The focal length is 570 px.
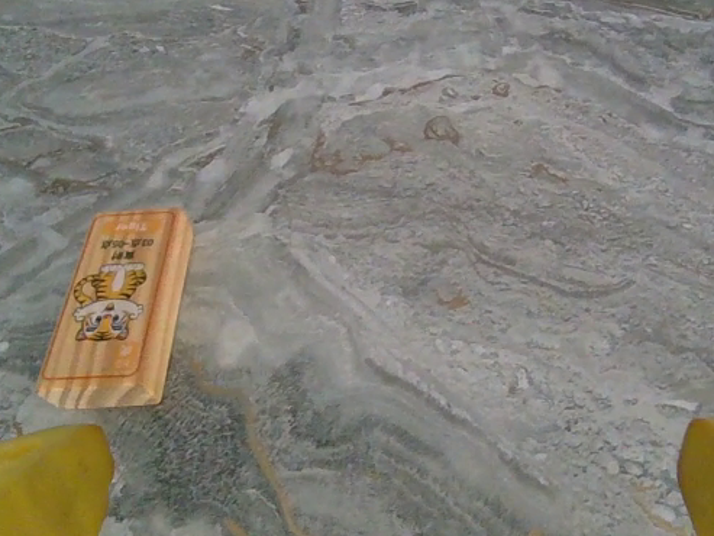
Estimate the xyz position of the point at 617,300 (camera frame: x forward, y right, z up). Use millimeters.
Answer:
(168, 79, -10)

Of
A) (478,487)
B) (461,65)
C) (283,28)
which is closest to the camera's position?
(478,487)

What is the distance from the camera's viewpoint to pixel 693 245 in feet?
0.579

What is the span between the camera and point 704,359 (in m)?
0.155

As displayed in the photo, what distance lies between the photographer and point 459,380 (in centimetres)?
15.9

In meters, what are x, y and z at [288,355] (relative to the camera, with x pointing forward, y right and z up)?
(0.168, -0.020, -0.025)

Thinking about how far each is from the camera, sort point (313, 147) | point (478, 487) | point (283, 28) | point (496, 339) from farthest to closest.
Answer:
point (283, 28) → point (313, 147) → point (496, 339) → point (478, 487)

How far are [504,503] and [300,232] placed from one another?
10.4 cm

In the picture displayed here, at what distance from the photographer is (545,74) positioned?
229 millimetres

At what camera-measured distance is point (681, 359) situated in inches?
6.13

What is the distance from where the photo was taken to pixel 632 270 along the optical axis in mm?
173

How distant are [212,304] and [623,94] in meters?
0.176

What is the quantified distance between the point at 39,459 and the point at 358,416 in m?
0.088

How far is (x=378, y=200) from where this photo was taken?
198mm

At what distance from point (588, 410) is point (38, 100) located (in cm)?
24.6

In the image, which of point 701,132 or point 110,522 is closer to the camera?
point 110,522

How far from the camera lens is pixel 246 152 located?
8.57 inches

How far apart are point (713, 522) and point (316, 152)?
169 millimetres

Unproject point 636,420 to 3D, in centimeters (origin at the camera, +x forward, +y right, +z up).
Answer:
(14.8, 7.4, -4.0)

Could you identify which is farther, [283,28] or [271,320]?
[283,28]

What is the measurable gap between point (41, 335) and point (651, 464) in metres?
0.176

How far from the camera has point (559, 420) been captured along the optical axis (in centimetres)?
15.0

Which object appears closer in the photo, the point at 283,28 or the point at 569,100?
the point at 569,100
